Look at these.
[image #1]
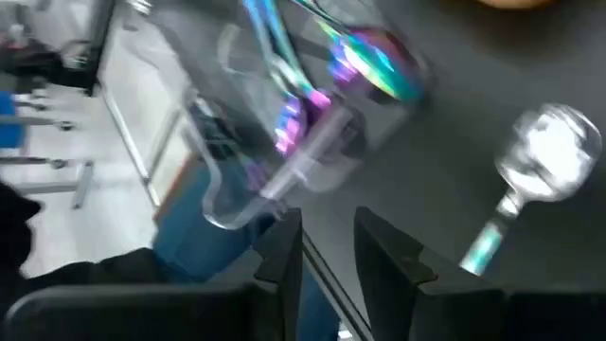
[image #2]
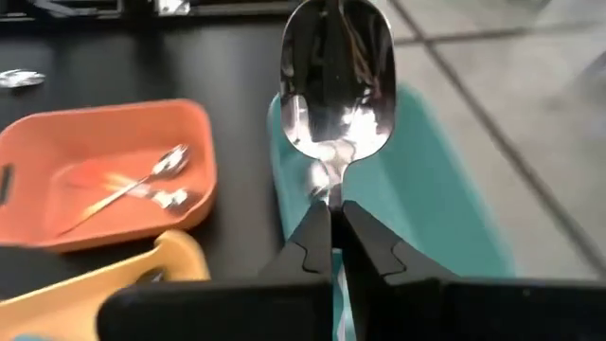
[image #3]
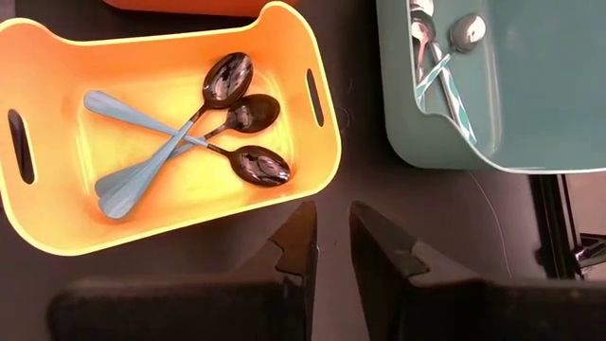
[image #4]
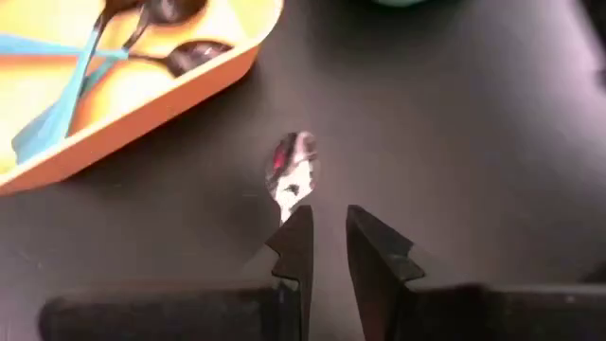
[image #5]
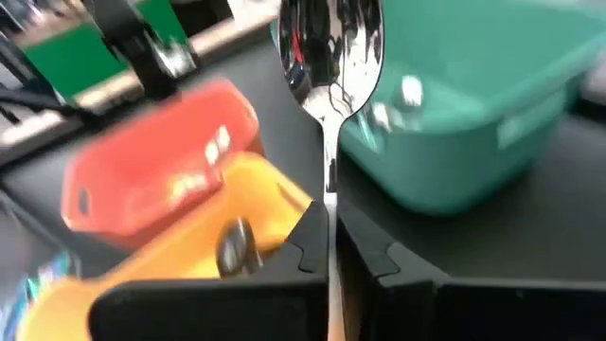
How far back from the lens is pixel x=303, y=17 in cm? 10.0 centimetres
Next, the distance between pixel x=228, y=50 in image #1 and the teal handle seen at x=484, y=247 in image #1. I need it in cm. 32.7 centimetres
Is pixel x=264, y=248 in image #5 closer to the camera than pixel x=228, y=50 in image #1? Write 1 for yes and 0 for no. 1
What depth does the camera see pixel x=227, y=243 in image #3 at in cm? 27.4 centimetres
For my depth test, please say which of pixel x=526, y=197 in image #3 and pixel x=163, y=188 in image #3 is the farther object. Pixel x=526, y=197 in image #3
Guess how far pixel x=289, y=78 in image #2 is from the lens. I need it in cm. 9.9 centimetres
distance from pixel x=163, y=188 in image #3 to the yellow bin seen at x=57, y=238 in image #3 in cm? 8.6 centimetres
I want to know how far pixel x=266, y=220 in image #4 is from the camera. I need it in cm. 22.9 centimetres
